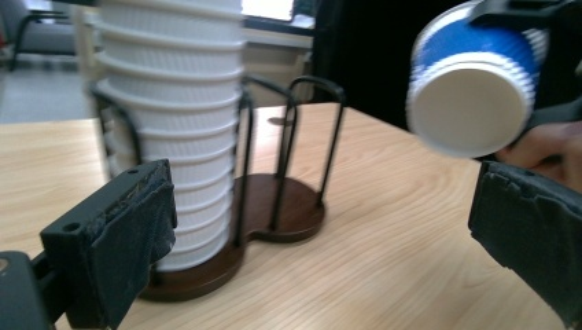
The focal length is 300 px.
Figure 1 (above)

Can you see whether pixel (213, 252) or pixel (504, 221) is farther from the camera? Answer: pixel (213, 252)
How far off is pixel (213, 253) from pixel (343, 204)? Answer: 16.8 cm
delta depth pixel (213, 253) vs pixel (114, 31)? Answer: 8.2 cm
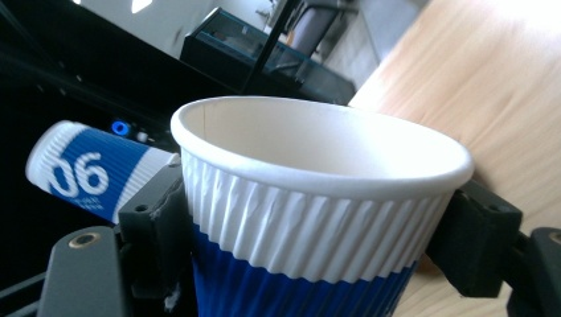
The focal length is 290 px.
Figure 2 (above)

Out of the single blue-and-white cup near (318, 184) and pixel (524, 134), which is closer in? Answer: the single blue-and-white cup near (318, 184)
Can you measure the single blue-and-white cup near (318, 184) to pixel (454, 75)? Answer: 32.0 cm
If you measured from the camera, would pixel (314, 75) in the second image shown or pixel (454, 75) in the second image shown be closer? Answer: pixel (454, 75) in the second image shown
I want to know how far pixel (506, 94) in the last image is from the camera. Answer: 23.4 cm
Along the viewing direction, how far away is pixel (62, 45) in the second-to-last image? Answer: 286.7 cm
